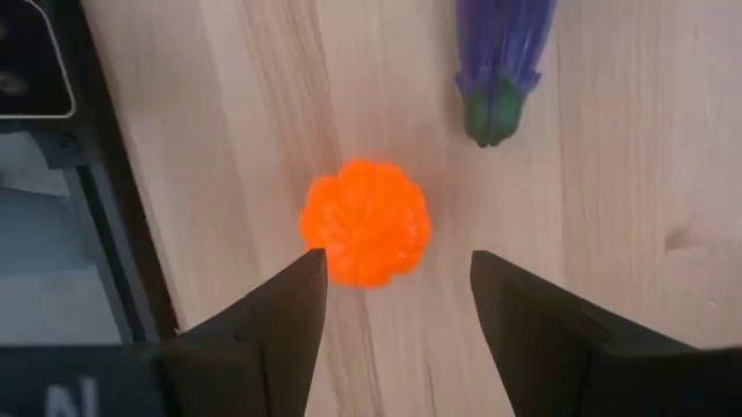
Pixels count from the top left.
The approach depth from the fingertips to the orange ribbed toy fruit located at column 365, row 220 is about 2.8 centimetres.
The end effector points straight at the orange ribbed toy fruit located at column 365, row 220 after shifting 1.2 centimetres to the left and 0.3 centimetres up.
The horizontal offset in the image from the tool tip to the purple eggplant located at column 503, row 58 is 3.5 centimetres to the right.
To bring the jaws onto the purple eggplant located at column 503, row 58 vertically in the wrist view, the gripper should travel 5.8 centimetres up.
The purple eggplant located at column 503, row 58 appears at a camera distance of 12.7 centimetres.
